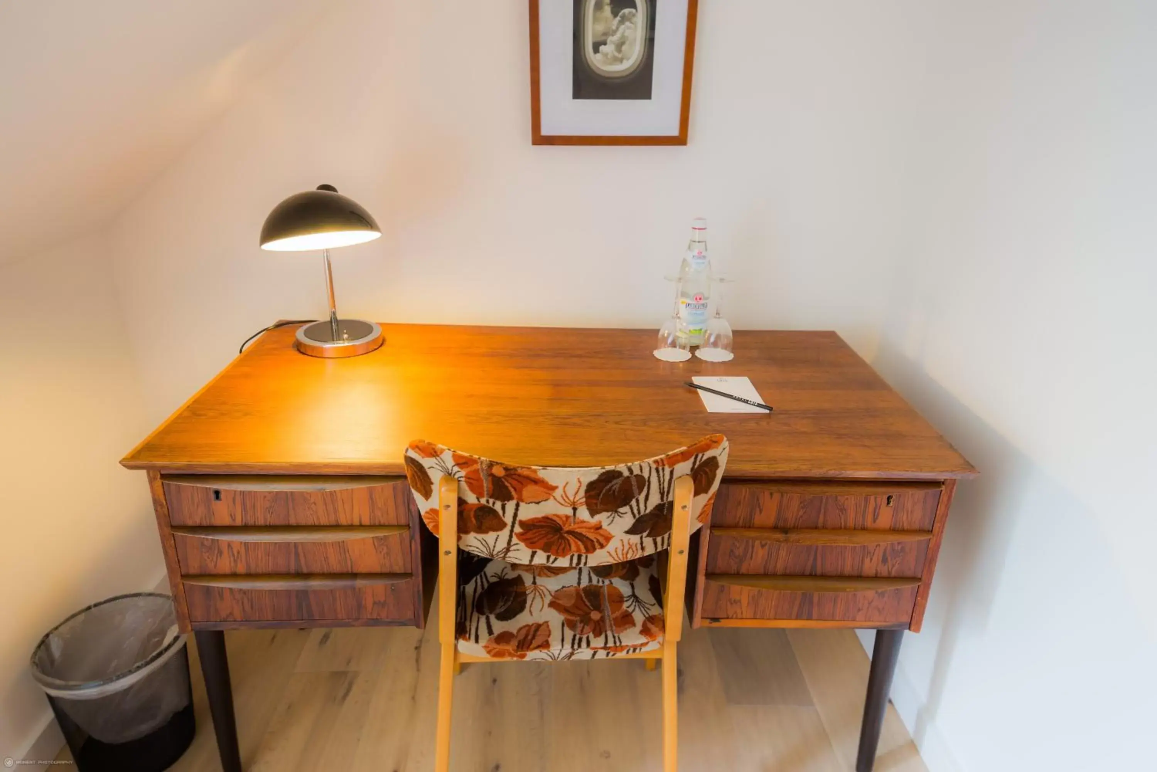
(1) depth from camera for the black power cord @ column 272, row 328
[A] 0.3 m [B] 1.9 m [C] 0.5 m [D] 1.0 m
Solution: [B]
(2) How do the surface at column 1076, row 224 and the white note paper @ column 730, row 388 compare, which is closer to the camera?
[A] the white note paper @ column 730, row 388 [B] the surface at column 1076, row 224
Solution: [B]
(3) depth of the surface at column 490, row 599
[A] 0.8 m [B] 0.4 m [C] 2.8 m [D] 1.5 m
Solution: [D]
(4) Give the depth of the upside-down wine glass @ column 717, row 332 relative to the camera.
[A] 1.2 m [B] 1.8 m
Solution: [B]
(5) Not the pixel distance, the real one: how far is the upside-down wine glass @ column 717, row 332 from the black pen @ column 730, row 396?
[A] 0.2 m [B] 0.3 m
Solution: [B]
